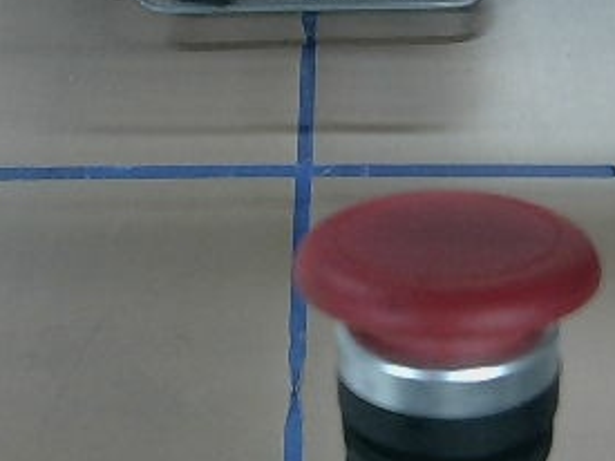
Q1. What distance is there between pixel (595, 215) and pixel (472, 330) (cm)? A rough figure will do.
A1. 53 centimeters

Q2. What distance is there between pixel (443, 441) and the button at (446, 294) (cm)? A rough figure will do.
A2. 2 centimeters

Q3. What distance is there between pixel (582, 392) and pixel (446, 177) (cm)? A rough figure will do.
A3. 16 centimeters

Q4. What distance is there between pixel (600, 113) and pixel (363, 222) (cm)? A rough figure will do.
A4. 56 centimeters

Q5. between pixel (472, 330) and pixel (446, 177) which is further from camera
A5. Pixel (446, 177)

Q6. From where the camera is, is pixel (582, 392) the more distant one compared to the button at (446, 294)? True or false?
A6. True

